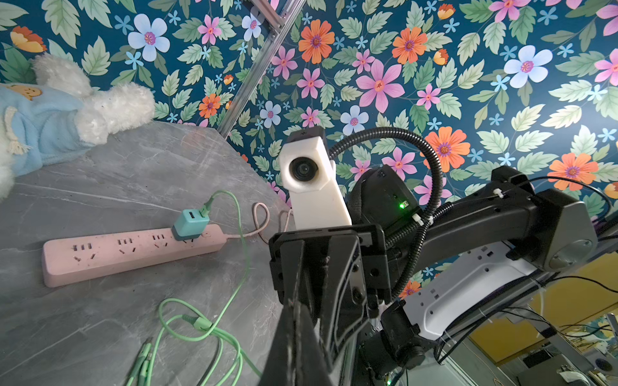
Q1. Which way must the teal charger move to be centred horizontally in the photo, right or left?
A1. right

Q2. Given a 0.8 in finger opening, is the teal charger too wide? (Y/N)
A2. Y.

Q3. Measured from the camera's view, what's the offset of the teal charger seen at column 190, row 224 from the pink power strip seen at column 130, row 250 in left/right, up/down and forward/back? (Unit: inches) Positive means right and down and forward.
A3. 2.3, -1.1, 1.7

